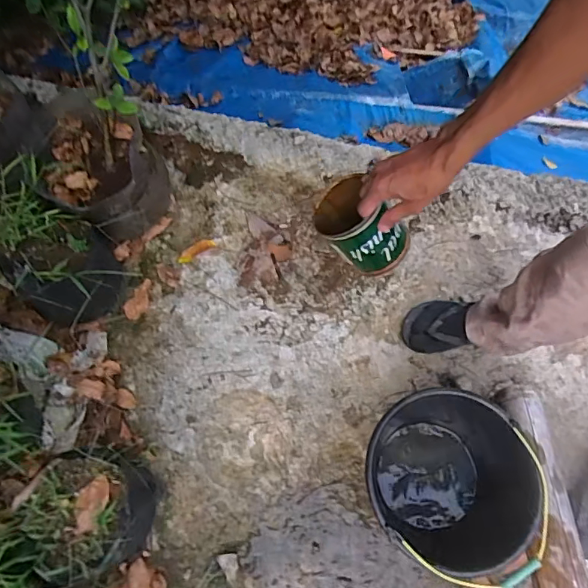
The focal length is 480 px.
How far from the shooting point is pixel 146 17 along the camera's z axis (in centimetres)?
196.0

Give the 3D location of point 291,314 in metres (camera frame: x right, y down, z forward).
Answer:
(-0.006, 0.046, 1.048)

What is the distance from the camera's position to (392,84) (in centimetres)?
192.7

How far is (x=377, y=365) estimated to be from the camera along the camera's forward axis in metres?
1.018

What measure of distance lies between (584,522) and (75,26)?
4.147 ft

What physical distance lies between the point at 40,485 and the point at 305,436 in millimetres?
478

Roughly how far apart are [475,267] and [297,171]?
18.78 inches

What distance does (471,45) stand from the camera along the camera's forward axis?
6.716 ft

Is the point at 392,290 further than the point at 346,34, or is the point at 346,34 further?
the point at 346,34

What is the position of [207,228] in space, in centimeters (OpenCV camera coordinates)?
(-20.3, -15.3, 112.0)

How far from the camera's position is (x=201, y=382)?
100.2 centimetres

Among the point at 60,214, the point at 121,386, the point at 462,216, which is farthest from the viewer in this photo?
the point at 462,216

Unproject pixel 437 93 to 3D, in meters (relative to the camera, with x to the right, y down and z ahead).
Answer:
(0.621, -0.870, 2.064)

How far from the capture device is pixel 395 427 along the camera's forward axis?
0.931m

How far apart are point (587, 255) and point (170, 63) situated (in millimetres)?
1737

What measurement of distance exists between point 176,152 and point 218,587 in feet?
3.123

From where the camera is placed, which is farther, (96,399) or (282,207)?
(282,207)

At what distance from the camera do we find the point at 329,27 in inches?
79.84

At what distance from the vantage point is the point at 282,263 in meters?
1.072

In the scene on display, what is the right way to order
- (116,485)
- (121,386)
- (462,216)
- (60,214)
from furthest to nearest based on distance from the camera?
(462,216), (121,386), (60,214), (116,485)

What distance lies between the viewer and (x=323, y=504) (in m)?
0.926

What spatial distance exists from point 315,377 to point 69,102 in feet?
2.493
